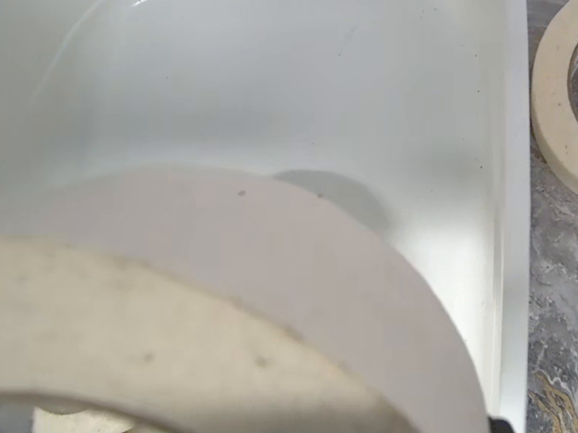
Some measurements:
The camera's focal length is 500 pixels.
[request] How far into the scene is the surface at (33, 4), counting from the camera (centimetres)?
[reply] 40.7 centimetres
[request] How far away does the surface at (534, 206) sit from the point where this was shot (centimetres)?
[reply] 25.4 centimetres
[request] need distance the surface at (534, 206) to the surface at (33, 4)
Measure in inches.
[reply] 14.6 inches
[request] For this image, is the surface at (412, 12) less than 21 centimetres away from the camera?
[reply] no
